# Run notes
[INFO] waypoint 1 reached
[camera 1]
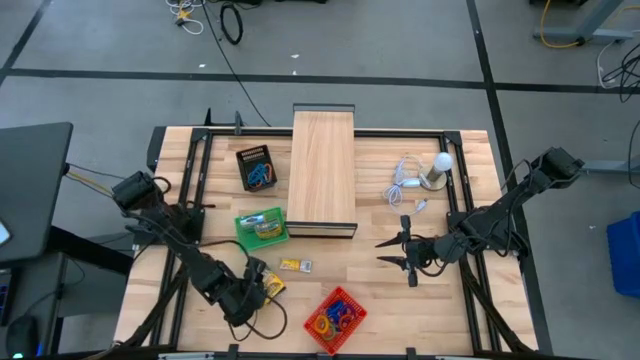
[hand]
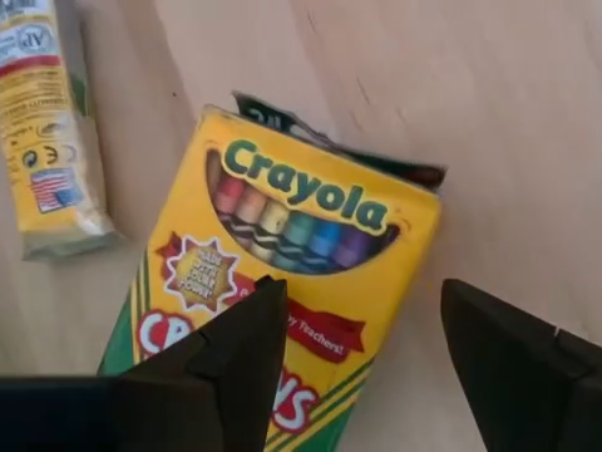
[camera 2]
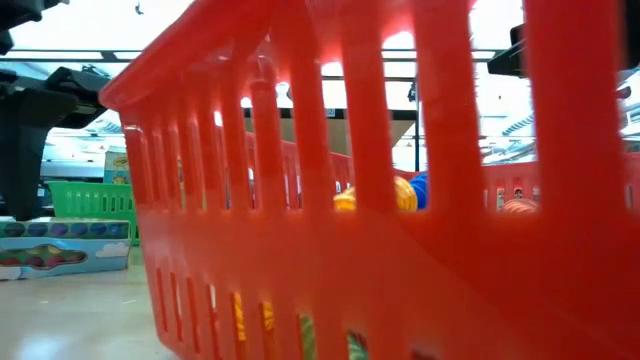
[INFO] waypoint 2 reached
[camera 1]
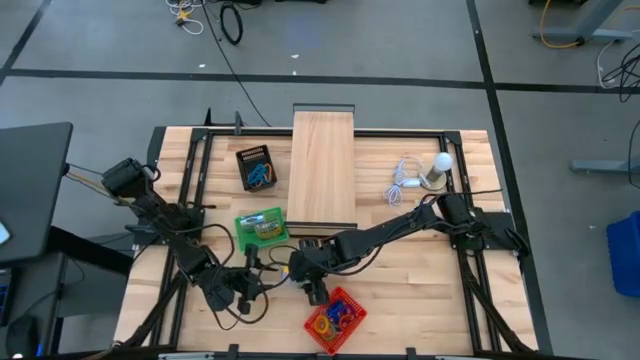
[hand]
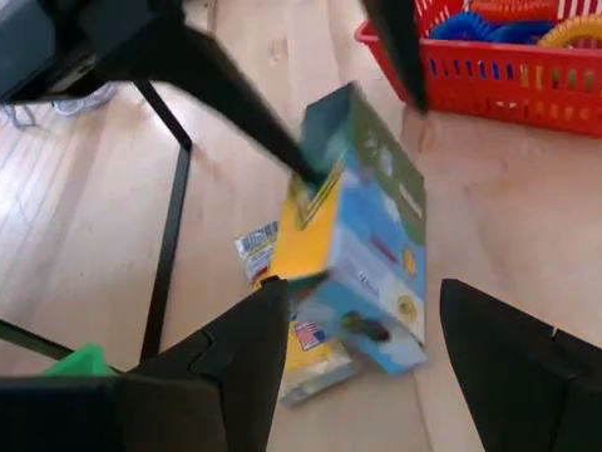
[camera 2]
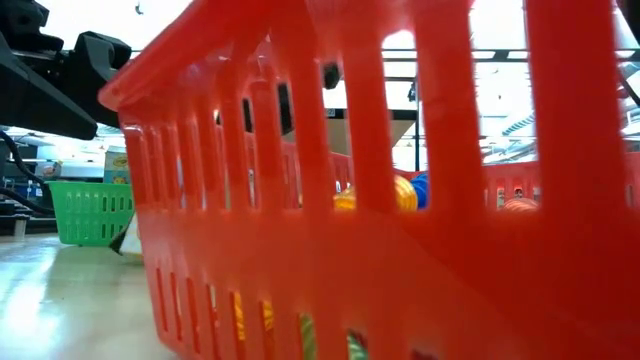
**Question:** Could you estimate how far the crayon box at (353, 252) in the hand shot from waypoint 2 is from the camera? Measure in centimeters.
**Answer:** Approximately 14.1 cm.

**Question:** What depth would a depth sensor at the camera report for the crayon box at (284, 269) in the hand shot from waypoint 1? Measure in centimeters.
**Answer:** Approximately 10.4 cm.

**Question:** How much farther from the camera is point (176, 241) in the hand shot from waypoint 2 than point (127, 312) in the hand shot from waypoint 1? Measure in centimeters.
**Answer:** 17.2 cm.

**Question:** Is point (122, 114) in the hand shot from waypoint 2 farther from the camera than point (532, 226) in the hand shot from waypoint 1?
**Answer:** Yes.

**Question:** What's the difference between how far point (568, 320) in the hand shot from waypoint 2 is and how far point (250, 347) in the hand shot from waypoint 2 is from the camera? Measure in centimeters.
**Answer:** Approximately 8.5 cm.

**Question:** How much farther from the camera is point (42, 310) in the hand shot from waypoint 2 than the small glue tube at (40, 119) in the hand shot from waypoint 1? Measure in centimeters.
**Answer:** 16.6 cm.

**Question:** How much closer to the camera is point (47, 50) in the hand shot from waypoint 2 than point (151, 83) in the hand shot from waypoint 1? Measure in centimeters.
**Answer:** 2.1 cm.

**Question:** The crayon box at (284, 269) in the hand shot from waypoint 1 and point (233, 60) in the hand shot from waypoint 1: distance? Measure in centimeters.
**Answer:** Approximately 8.0 cm.

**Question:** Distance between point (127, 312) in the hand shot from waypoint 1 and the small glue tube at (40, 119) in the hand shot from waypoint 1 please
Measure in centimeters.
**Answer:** Approximately 7.2 cm.

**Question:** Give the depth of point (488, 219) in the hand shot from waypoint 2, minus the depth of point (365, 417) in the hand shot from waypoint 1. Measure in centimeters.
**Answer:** 7.4 cm.

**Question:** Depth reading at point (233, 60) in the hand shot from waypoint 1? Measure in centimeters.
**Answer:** Approximately 14.2 cm.

